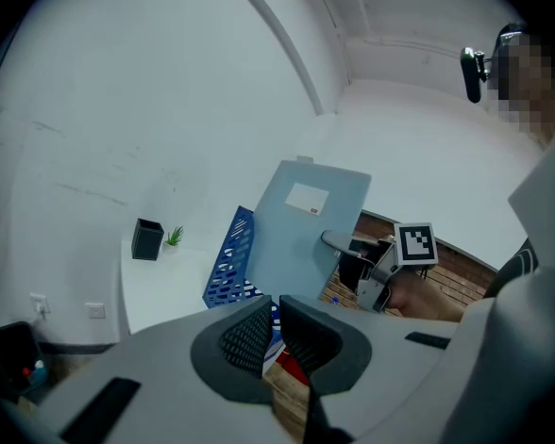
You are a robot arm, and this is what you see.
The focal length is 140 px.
Comparing pixel 182,218 with the holder seen at 228,263, the object at greater depth is pixel 182,218.
In camera coordinates, the folder seen at 303,235 has a depth of 28 cm.
Measured from the camera, pixel 227,195 sits behind pixel 161,203 by 23 cm.
Seen from the camera, pixel 180,314 lies at a depth of 27 cm.
Looking through the camera, pixel 195,128 is about 48 cm away.
The camera is separated from pixel 312,148 by 102 cm.
The Euclidean distance from pixel 180,314 to the folder seen at 303,235 measures 36 cm.
